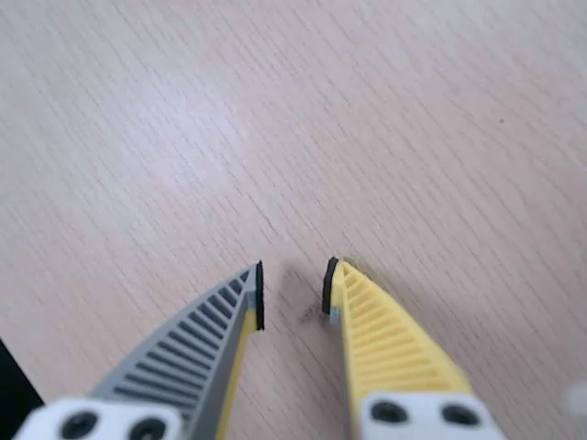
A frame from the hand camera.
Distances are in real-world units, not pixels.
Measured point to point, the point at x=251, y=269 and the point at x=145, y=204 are 2in apart.
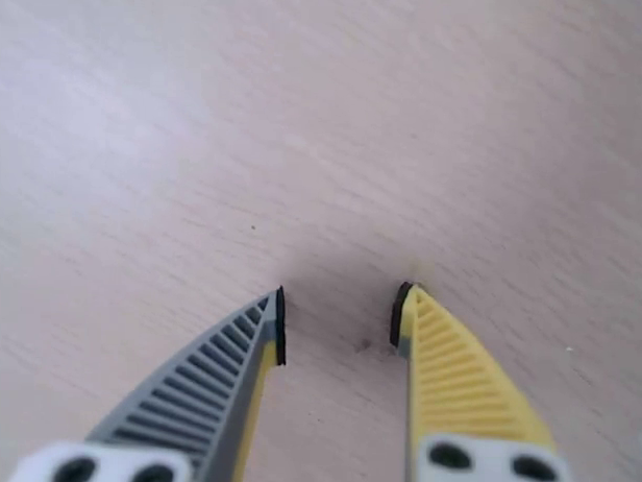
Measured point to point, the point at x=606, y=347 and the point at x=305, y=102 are 4in apart.
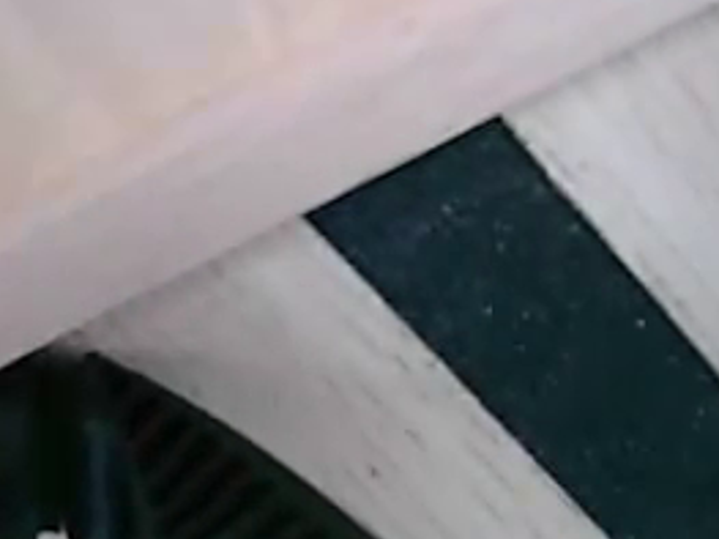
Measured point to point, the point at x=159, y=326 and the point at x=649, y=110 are 2in apart.
